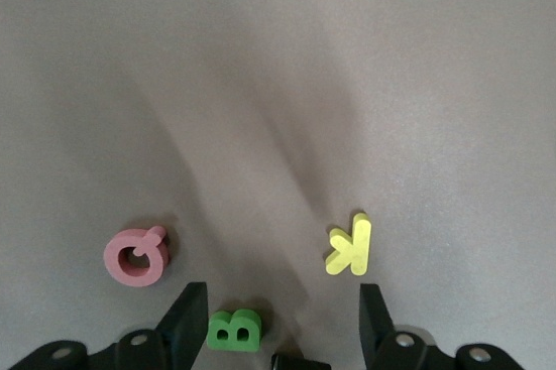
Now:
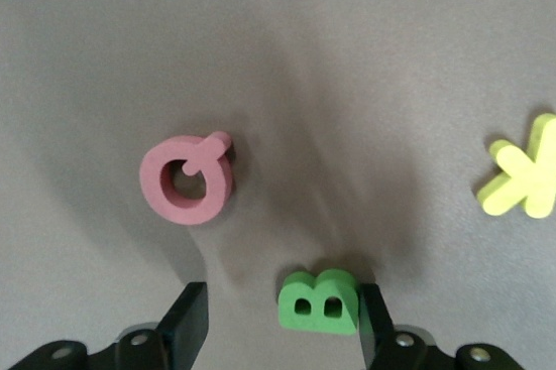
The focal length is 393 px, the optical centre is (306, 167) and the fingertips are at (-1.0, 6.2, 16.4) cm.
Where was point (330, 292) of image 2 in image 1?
[240, 325]
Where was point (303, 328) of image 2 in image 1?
[223, 348]
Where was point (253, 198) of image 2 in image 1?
[183, 266]
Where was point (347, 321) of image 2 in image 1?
[252, 343]
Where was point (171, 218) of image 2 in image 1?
[126, 283]
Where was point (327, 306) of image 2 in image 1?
[239, 334]
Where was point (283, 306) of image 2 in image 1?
[209, 335]
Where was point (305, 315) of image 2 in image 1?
[224, 340]
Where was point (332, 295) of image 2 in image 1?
[242, 327]
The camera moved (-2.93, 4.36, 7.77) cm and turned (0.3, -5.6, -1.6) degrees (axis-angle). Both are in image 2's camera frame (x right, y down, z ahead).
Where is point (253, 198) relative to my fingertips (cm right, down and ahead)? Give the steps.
Match in image 1: (183, 266)
Lens distortion: small
Corrected for the turn = (183, 266) rotated by (-0.3, 5.6, 1.6) degrees = (221, 263)
Disparity in y = 263 - 198 = 65 px
Pixels from centre = 263 - 167 = 96 px
Depth = (focal length × move down - pixels from centre × move ahead) / disparity = (393 × 4.36 - 96 × 7.77) / 65 = (1713.48 - 745.92) / 65 = 967.56 / 65 = 14.9 cm
Right of the camera = (x - centre x) × depth / focal length = (253 - 306) × 14.9 / 393 = -2.0 cm
Down from the camera = (y - centre y) × depth / focal length = (198 - 167) × 14.9 / 393 = 1.2 cm
Offset = (right, down, depth) - fingertips = (-2.0, 1.2, 14.9) - (-1.0, 6.2, 16.4) = (-1.0, -5.0, -1.5) cm
Between the fingers? no
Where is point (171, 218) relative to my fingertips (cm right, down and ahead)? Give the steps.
Match in image 1: (126, 283)
Lens distortion: small
Corrected for the turn = (126, 283) rotated by (-0.3, 5.6, 1.6) degrees = (167, 276)
Disparity in y = 276 - 218 = 58 px
Pixels from centre = 276 - 167 = 109 px
Depth = (focal length × move down - pixels from centre × move ahead) / disparity = (393 × 4.36 - 109 × 7.77) / 58 = (1713.48 - 846.93) / 58 = 866.55 / 58 = 14.9 cm
Right of the camera = (x - centre x) × depth / focal length = (171 - 306) × 14.9 / 393 = -5.1 cm
Down from the camera = (y - centre y) × depth / focal length = (218 - 167) × 14.9 / 393 = 1.9 cm
Offset = (right, down, depth) - fingertips = (-5.1, 1.9, 14.9) - (-1.0, 6.2, 16.4) = (-4.1, -4.3, -1.5) cm
Between the fingers? no
